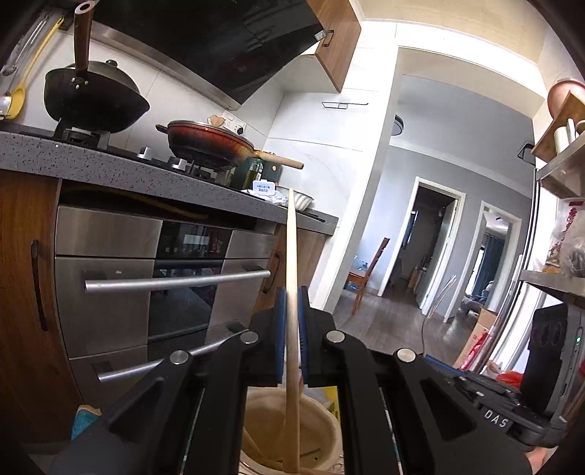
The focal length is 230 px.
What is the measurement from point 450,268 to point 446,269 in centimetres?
7.4

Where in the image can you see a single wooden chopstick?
(291,278)

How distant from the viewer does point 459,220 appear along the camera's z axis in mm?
2828

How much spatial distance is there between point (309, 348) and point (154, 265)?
39.4cm

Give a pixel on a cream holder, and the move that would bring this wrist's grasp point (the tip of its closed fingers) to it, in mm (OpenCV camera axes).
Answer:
(318, 424), offset (23, 111, 1)

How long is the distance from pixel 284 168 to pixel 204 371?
1248 mm

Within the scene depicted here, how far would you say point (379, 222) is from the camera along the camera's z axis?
343.9cm

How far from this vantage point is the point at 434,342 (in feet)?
6.507

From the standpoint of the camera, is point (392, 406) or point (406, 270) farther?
point (406, 270)

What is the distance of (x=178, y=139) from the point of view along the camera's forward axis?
0.592 metres

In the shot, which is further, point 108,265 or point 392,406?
point 108,265

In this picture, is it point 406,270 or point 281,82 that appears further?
point 406,270

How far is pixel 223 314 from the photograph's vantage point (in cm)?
60.6

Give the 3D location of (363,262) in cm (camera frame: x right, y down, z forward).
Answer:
(119.1, 36.9, 349.5)

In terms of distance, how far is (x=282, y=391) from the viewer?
0.148 meters

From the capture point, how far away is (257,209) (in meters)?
0.534

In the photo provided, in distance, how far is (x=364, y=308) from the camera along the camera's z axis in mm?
2556

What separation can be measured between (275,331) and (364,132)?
1152 millimetres

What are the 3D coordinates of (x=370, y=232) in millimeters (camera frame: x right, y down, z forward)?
(1306, -110, 3508)
